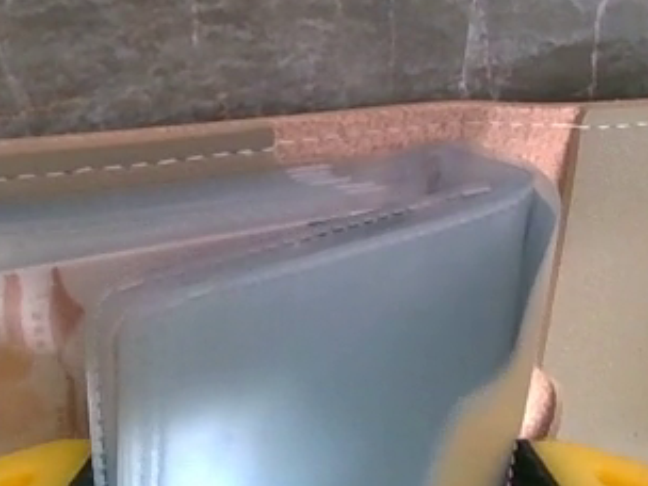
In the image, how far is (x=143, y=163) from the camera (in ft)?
0.316

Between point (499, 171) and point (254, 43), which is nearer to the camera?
point (254, 43)

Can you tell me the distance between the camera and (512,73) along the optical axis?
0.371 feet

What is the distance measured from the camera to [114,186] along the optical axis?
96mm

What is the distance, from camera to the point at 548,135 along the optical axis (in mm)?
115

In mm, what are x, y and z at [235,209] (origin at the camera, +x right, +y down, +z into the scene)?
(-10, -4, 99)

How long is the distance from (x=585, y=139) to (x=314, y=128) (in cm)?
3.9

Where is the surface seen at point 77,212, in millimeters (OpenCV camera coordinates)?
(-27, -4, 92)

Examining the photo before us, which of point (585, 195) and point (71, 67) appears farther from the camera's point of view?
point (585, 195)

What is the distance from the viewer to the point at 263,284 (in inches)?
3.51

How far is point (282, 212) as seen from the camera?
101mm

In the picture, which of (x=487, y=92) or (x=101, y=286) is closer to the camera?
(x=101, y=286)

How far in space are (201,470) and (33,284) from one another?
0.027 meters

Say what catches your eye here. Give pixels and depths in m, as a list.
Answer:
- pinkish credit card [26,337]: 0.087 m

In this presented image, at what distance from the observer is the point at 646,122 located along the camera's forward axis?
11.9cm

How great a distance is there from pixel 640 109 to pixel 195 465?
0.252 ft

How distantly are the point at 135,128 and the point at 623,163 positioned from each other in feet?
0.226

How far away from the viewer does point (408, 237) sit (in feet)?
0.323
